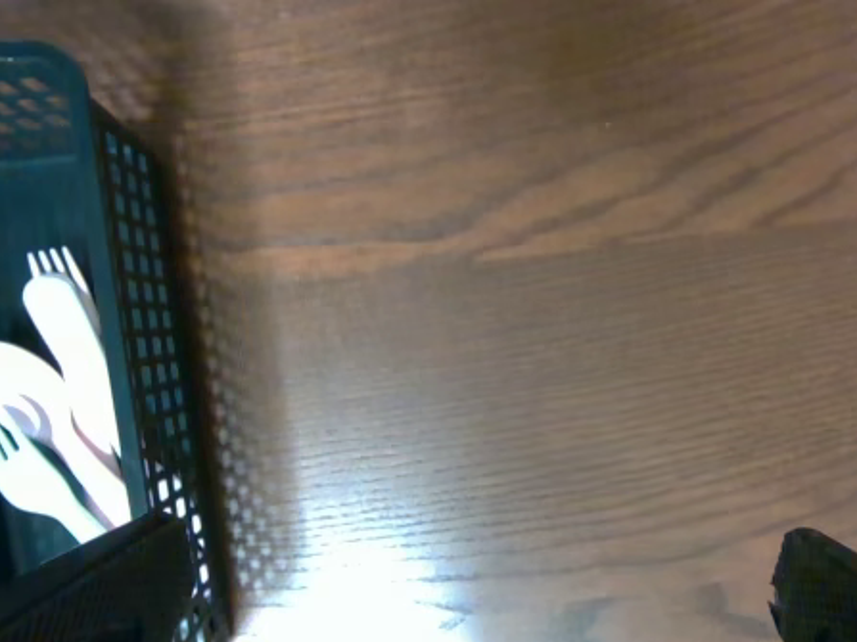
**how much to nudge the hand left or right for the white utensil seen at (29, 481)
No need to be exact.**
left by 8 in

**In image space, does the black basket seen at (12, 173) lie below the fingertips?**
no

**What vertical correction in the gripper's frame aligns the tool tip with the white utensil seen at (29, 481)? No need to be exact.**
down by 4 in

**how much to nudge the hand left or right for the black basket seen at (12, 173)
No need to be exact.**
left by 9 in

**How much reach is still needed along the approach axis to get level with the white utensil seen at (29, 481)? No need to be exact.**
6 in

